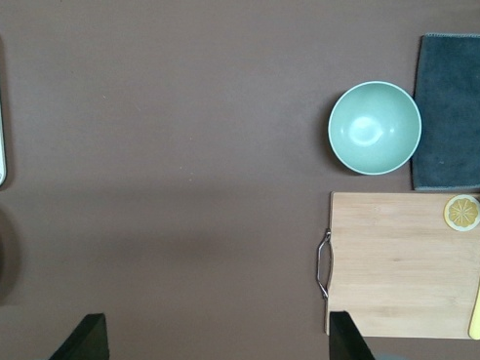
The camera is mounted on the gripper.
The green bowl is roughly 5.1 inches across.
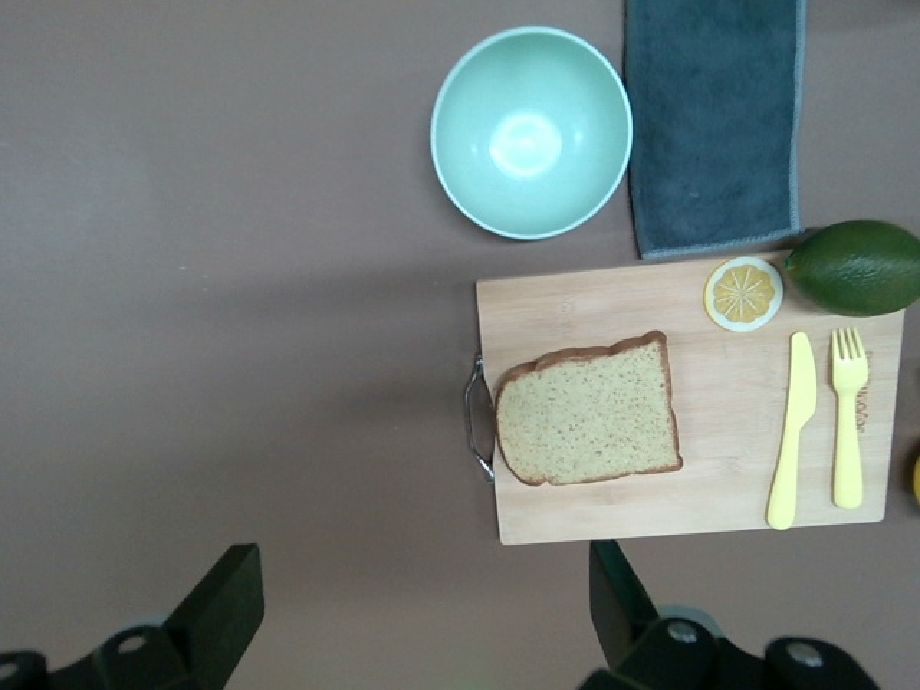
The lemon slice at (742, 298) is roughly 2.3 inches across.
